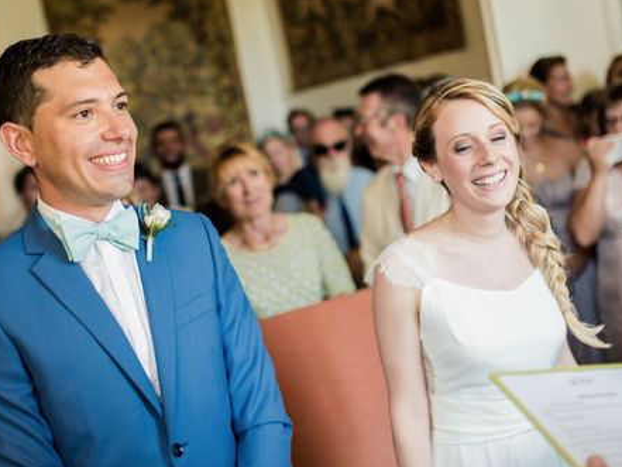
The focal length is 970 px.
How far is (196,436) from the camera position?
7.35 ft

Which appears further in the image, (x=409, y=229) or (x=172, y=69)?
(x=172, y=69)

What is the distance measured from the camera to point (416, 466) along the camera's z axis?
2.47 m

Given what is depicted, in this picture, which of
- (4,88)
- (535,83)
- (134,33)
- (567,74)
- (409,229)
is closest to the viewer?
(4,88)

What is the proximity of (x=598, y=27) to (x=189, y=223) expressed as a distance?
20.2ft

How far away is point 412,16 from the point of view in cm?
897

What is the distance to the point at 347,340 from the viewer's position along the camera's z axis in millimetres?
3451

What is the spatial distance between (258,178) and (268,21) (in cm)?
726

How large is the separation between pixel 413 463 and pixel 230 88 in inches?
362

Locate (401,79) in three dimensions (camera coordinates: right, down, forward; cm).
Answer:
(42, -72, 460)

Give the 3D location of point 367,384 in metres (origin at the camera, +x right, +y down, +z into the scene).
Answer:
(0.20, 0.53, 3.45)

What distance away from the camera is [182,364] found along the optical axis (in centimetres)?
222

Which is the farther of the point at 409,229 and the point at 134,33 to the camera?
the point at 134,33

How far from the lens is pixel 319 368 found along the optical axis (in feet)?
11.2

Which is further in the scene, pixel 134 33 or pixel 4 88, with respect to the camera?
pixel 134 33

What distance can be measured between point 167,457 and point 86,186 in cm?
64

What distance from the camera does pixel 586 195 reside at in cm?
470

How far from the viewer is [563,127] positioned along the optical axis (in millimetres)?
6697

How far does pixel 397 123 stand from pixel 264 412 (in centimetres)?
244

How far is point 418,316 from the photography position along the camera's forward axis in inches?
98.0

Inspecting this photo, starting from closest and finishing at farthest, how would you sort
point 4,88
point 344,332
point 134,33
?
point 4,88 → point 344,332 → point 134,33

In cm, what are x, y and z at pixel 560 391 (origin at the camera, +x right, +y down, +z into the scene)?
(43, 27, 168)

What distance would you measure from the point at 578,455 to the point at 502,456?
34.7 inches
